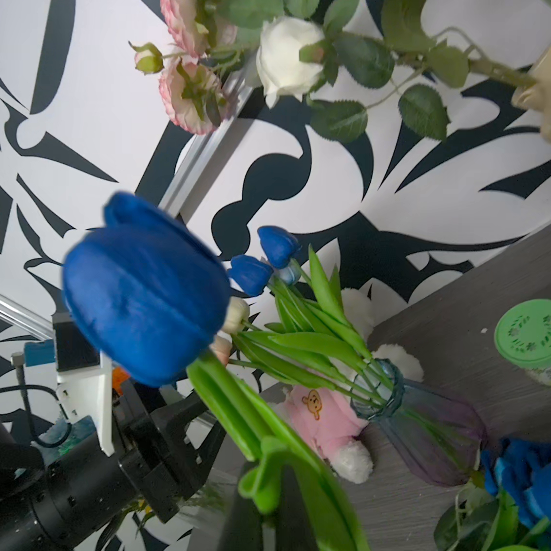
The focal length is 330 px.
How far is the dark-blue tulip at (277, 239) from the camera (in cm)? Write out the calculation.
Physical size ≈ 3.7 cm
Edge pixels: (271, 225), (288, 262)
Size in pixels = √((288 − 271)² + (262 − 225)²) = 41 px
Distance = focal length × physical size / size in pixels = 330 × 3.7 / 41 = 29.8 cm
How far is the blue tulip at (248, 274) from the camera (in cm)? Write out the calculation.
Physical size ≈ 3.8 cm
Edge pixels: (231, 266), (266, 283)
Size in pixels = √((266 − 231)² + (283 − 266)²) = 39 px
Distance = focal length × physical size / size in pixels = 330 × 3.8 / 39 = 32.2 cm
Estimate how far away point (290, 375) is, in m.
0.33
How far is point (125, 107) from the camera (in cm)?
45.0
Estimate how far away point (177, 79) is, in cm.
33.8
